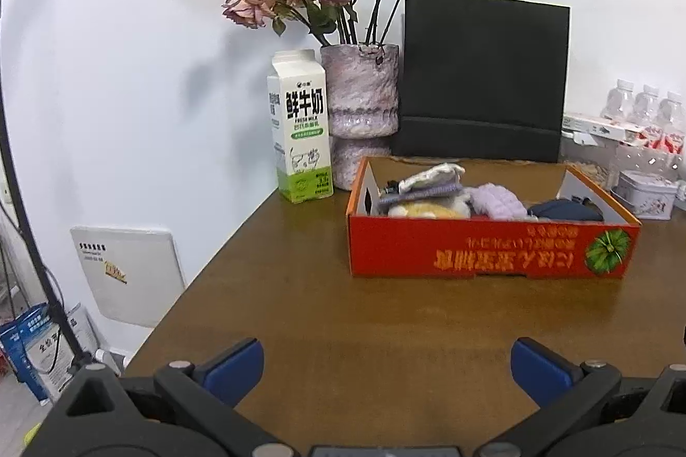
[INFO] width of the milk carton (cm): 8
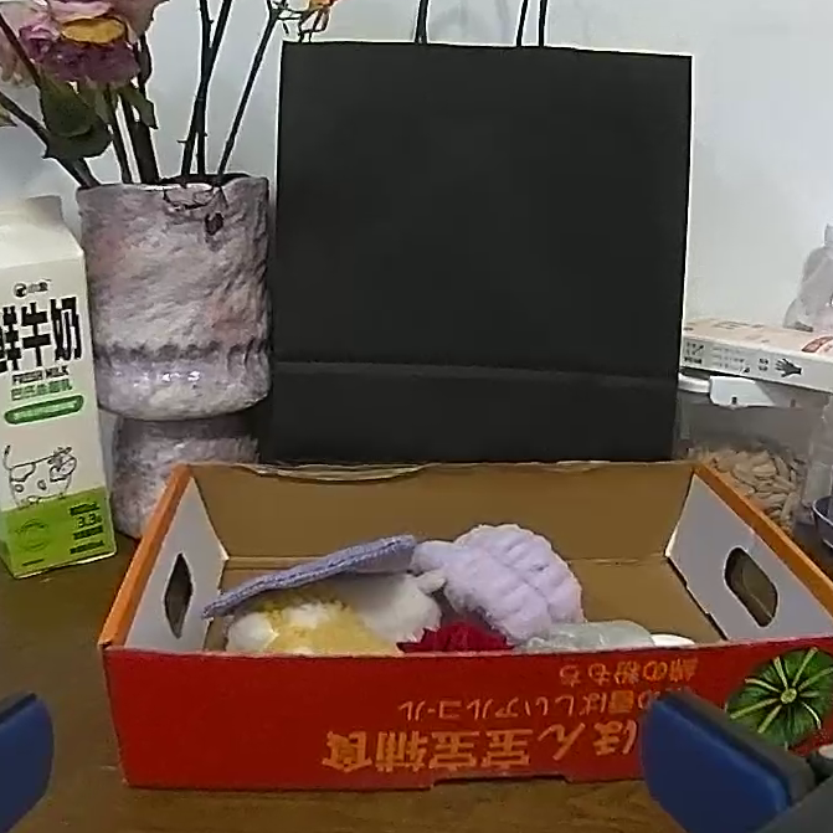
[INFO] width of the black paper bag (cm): 25
